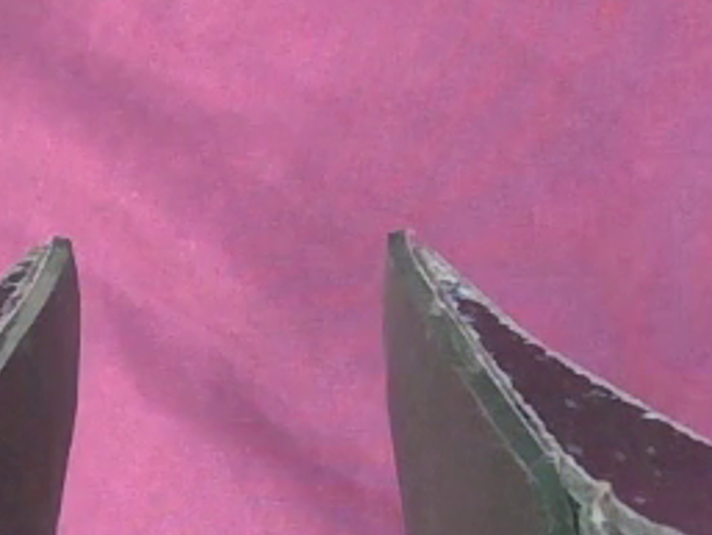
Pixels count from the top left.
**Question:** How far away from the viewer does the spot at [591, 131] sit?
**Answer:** Around 27.3 centimetres.

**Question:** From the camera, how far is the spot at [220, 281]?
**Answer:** Around 27.1 centimetres.

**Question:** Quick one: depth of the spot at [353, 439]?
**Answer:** Around 26.2 centimetres.

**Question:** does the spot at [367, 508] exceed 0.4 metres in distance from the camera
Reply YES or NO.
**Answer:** NO.

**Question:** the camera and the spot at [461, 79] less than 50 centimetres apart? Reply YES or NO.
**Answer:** YES.

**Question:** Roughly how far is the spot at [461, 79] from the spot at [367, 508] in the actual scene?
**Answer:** Around 9.8 centimetres.

